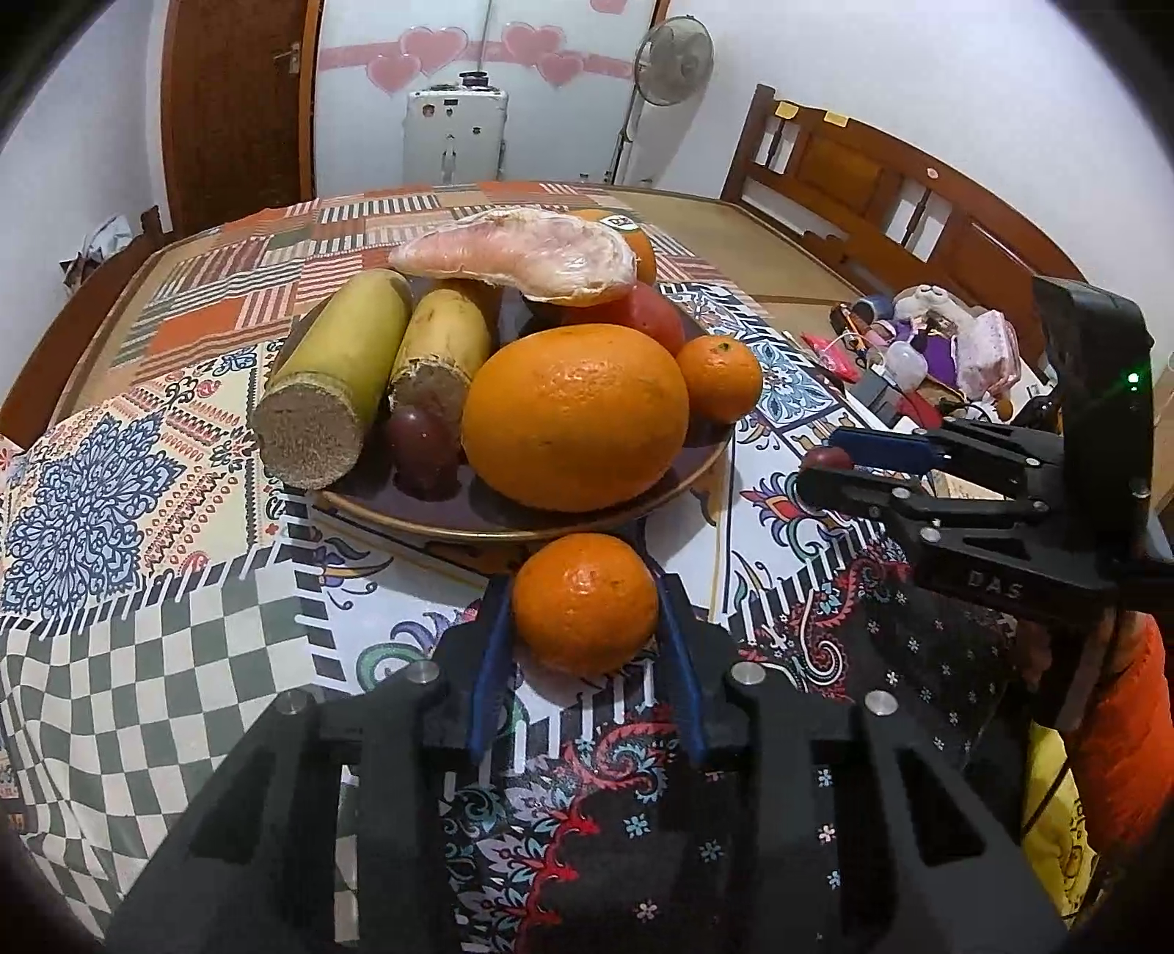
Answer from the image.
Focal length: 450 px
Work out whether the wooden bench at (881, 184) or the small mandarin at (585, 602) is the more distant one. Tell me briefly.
Looks like the wooden bench.

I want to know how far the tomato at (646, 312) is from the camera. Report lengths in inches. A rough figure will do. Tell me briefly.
6 inches from the camera.

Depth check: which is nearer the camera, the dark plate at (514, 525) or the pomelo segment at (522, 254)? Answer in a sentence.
It looks like the dark plate is nearer.

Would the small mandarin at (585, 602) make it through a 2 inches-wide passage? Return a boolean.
True

